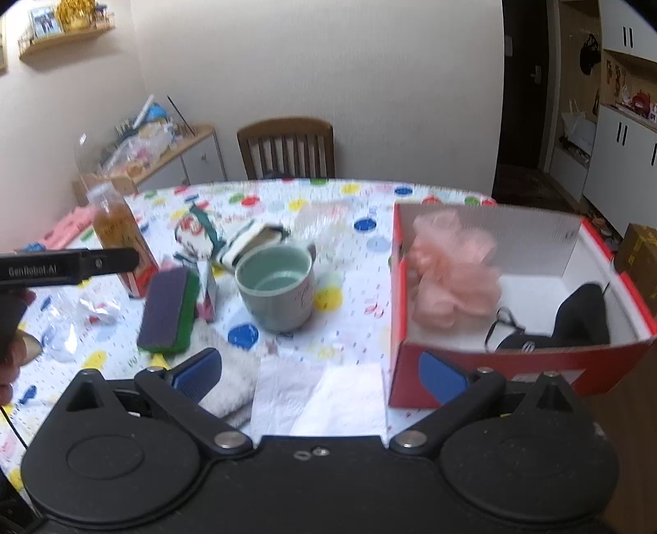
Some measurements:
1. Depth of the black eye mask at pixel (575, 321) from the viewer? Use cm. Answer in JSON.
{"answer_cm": 23.3}
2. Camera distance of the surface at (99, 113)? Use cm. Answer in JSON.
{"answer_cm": 87.6}
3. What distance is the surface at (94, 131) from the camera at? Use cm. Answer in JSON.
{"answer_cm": 82.7}
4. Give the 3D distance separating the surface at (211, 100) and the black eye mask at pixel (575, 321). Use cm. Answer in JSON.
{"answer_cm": 147.2}
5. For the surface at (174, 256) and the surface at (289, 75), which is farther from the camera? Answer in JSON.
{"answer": "surface at (289, 75)"}
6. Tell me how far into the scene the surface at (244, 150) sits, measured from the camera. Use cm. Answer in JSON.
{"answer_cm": 127.1}
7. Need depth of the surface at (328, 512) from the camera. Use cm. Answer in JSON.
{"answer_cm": 3.8}
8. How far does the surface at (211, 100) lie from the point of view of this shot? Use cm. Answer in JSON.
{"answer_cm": 114.8}
